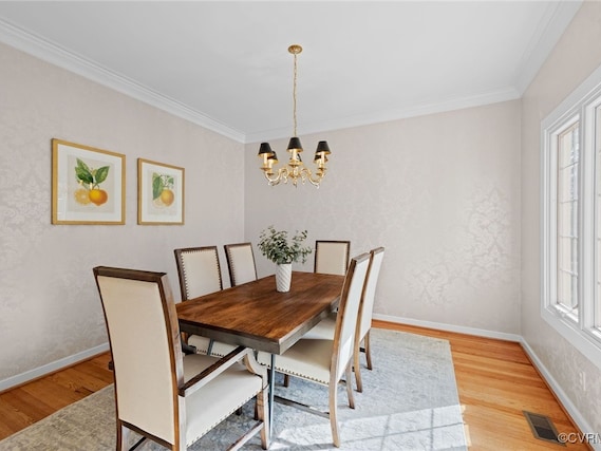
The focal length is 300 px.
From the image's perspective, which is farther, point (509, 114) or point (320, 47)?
point (509, 114)

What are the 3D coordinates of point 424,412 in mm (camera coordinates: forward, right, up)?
(2020, 813, -1239)

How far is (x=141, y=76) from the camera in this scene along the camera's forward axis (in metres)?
2.83

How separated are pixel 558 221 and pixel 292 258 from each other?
2.10m

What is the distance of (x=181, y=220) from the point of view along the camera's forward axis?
11.8 ft

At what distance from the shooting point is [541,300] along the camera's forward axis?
8.45ft

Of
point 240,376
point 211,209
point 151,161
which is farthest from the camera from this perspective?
point 211,209

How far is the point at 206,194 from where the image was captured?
158 inches

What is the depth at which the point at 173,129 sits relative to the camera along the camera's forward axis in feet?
11.5

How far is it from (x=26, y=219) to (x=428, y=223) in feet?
12.8

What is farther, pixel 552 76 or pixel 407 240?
pixel 407 240

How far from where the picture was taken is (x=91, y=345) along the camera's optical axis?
2675 millimetres

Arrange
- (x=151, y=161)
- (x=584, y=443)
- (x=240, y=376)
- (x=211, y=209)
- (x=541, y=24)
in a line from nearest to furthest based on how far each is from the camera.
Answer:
(x=240, y=376) → (x=584, y=443) → (x=541, y=24) → (x=151, y=161) → (x=211, y=209)

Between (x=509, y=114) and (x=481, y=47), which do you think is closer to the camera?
(x=481, y=47)

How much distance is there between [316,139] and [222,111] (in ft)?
4.38

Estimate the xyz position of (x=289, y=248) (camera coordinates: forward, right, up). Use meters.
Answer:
(2.30, -0.09, -0.18)

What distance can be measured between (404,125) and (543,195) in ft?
5.62

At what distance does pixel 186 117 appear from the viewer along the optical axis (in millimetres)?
3661

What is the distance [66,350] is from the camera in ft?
8.12

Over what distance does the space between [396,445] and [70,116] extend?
3.44 meters

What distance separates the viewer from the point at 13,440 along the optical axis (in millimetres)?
1624

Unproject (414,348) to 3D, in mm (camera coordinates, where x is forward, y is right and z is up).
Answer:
(3038, 1129, -1222)

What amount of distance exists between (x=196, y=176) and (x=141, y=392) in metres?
3.04
